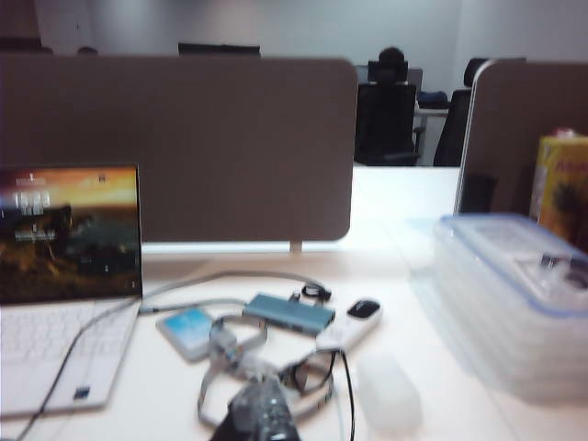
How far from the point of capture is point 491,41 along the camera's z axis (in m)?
3.89

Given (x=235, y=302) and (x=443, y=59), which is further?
(x=443, y=59)

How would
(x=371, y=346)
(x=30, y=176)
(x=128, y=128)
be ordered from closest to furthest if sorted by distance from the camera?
1. (x=371, y=346)
2. (x=30, y=176)
3. (x=128, y=128)

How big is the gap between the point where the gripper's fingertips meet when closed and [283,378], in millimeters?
387

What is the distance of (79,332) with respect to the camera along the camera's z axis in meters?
0.55

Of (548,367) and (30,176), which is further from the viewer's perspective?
(30,176)

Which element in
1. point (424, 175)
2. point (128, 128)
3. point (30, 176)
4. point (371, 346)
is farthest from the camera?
point (424, 175)

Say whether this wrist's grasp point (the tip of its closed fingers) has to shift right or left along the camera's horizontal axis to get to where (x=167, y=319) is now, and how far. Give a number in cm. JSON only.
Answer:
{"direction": "left", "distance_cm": 17.4}

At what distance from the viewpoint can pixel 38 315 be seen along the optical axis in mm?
582

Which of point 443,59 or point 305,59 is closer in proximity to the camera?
point 305,59

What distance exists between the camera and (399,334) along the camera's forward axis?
56.3 cm

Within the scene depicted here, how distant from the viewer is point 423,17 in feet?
14.46

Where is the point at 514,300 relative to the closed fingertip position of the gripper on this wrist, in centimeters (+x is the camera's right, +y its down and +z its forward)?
(23.7, 5.0, 35.1)

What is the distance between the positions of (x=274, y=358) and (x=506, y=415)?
258mm

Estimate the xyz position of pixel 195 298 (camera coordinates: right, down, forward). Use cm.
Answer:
(-16.1, 12.2, 64.5)

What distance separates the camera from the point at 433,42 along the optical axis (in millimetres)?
4497

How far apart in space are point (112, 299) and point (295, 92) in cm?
43.6

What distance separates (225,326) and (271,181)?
285mm

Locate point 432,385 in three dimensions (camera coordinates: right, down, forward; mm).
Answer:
(150, 188, 474)

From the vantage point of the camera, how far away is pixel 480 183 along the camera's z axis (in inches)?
28.41

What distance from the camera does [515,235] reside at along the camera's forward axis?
595 mm

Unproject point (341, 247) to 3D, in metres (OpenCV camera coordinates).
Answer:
(0.085, 0.057, 0.842)

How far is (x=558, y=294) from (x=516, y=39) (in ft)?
12.43

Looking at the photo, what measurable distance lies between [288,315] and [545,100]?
563mm

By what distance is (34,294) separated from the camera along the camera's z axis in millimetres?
608

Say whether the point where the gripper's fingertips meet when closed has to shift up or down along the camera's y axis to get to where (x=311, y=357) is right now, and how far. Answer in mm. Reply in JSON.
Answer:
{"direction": "down", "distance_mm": 129}

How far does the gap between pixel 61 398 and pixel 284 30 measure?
4504 mm
